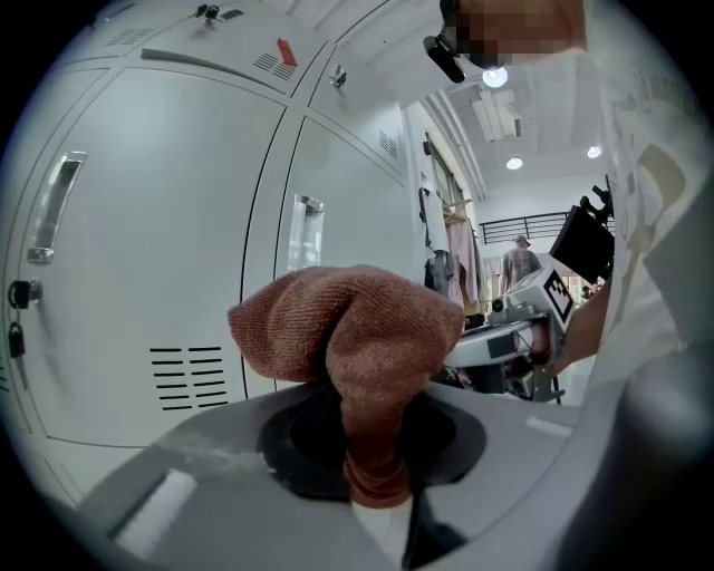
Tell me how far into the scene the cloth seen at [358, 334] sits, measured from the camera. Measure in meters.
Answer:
0.063
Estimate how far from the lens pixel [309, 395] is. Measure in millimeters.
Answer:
68
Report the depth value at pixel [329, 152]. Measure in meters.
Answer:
0.212
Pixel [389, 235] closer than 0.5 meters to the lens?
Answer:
yep
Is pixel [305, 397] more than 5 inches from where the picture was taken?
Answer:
nope
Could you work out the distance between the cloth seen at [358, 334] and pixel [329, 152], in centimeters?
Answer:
27.4
